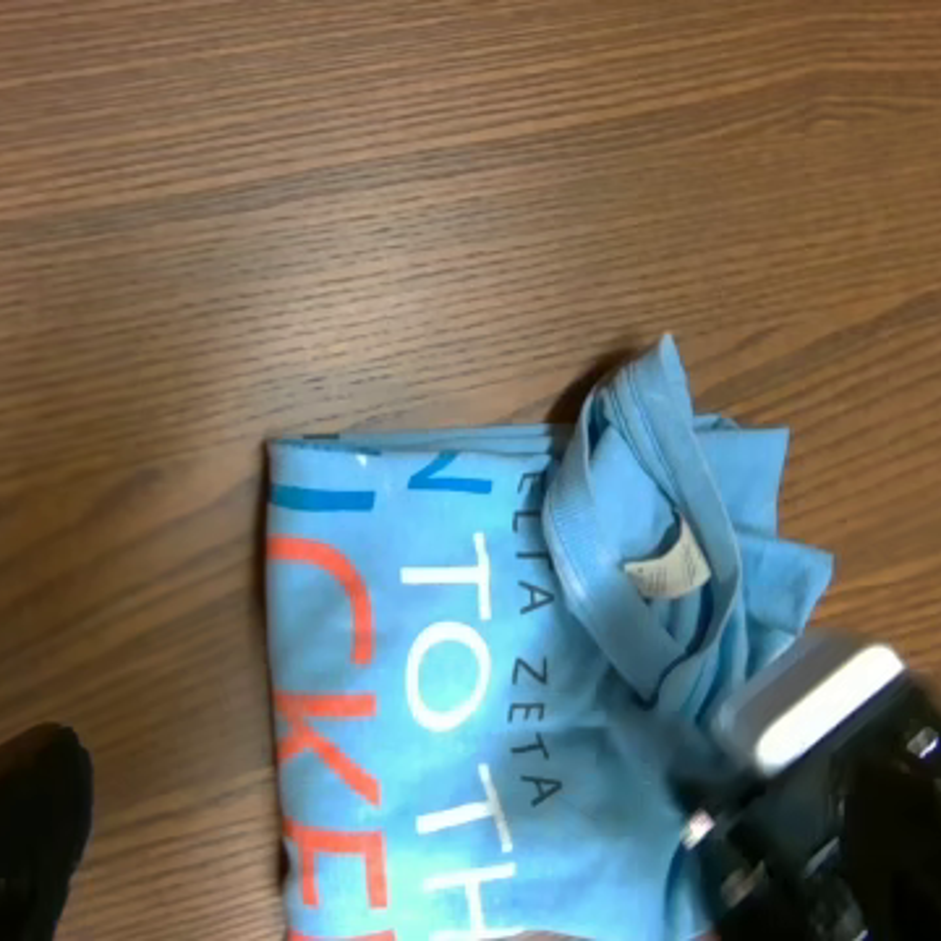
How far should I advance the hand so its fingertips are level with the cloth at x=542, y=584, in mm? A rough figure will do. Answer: 199 millimetres
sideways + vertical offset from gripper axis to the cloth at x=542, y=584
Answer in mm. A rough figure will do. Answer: 26 millimetres right; 107 millimetres down
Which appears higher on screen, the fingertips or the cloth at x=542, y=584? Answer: the cloth at x=542, y=584
